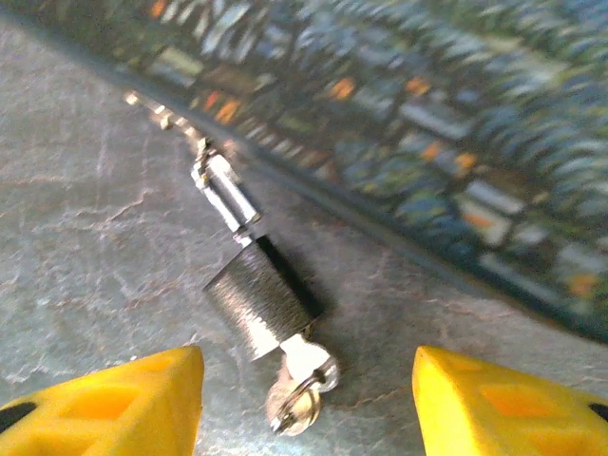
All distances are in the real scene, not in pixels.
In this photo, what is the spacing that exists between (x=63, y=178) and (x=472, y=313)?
166 mm

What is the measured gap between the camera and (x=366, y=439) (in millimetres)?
112

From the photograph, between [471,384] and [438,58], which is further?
[471,384]

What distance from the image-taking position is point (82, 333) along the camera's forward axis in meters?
0.142

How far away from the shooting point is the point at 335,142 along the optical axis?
5.1cm

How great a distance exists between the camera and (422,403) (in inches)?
3.49

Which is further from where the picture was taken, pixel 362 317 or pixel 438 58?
pixel 362 317

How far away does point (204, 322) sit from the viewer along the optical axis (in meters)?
0.131

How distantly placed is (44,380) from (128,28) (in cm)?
14.2

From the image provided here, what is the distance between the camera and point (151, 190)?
0.473 feet

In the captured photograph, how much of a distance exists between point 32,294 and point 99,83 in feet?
0.305

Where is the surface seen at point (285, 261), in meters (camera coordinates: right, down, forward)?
(-0.007, 0.012, 0.123)

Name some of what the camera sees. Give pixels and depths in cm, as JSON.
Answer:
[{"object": "padlock", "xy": [261, 299], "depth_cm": 11.0}, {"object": "grey table", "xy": [86, 247], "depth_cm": 14.7}, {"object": "key", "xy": [296, 391], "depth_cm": 11.2}, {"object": "blue tin", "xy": [456, 114], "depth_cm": 4.7}]

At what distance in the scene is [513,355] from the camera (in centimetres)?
10.7

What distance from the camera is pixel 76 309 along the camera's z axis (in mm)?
144

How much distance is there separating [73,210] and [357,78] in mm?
145

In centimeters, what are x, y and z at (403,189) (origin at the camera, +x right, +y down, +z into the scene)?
(1.2, -0.5, 4.8)

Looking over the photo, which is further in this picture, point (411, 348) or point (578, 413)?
point (411, 348)
